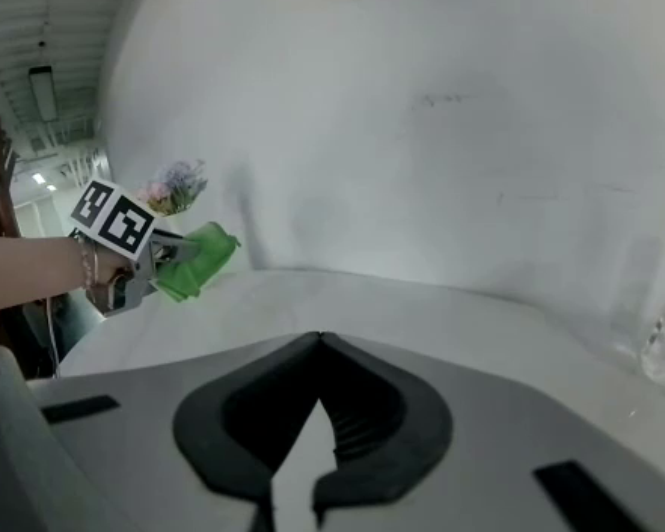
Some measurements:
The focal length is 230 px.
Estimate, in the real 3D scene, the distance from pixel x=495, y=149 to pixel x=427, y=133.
approximately 10.3 cm
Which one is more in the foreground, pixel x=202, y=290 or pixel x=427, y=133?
pixel x=427, y=133
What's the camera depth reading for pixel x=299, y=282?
approximately 51.3 cm
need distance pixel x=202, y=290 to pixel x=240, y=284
approximately 10.7 cm
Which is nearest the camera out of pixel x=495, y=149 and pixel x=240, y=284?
pixel x=495, y=149
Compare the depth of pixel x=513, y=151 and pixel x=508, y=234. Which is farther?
pixel x=508, y=234
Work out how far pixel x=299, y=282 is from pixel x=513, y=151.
approximately 46.5 cm
